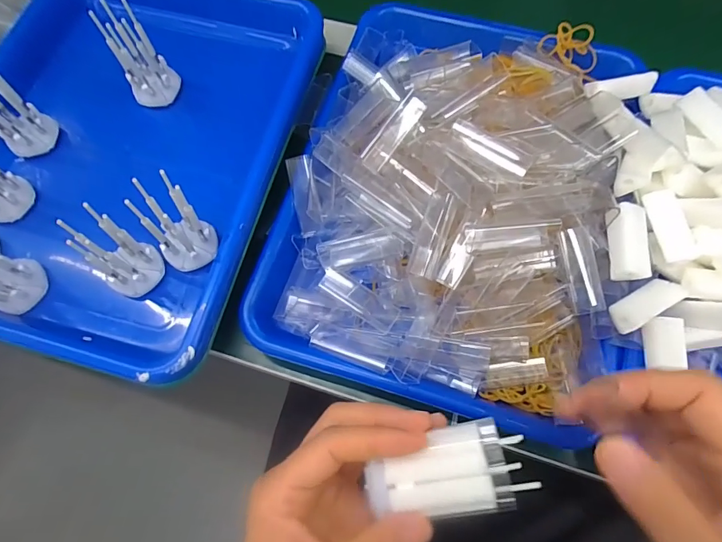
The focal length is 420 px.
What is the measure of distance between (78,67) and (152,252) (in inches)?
8.20

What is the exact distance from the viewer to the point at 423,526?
7.04 inches

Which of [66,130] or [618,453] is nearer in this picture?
[618,453]

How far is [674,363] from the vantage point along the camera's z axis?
0.25m

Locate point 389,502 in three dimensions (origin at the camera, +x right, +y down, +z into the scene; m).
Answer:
(0.012, 0.105, 0.186)

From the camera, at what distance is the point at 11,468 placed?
37.26 inches

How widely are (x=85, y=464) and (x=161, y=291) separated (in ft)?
3.23

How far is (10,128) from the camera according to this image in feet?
1.04

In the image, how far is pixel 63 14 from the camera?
0.37m

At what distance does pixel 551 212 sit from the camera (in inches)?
11.40

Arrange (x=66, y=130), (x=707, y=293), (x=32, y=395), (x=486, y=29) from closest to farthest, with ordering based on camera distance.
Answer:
(x=707, y=293) < (x=66, y=130) < (x=486, y=29) < (x=32, y=395)

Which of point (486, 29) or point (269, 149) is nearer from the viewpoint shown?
point (269, 149)

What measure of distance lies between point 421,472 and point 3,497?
1.24 metres

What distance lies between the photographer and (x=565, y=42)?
36.0 cm

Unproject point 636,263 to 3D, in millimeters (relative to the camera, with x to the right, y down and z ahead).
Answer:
(163, -3, 254)

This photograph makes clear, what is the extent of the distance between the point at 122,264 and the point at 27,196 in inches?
5.07

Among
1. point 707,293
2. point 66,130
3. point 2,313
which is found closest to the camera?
point 707,293

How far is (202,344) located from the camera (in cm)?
26.8

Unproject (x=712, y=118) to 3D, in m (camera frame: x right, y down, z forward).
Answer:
(0.234, -0.101, 0.292)

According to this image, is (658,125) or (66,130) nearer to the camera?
(658,125)

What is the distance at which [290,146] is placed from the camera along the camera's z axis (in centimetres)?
34.6

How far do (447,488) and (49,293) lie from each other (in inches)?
11.85
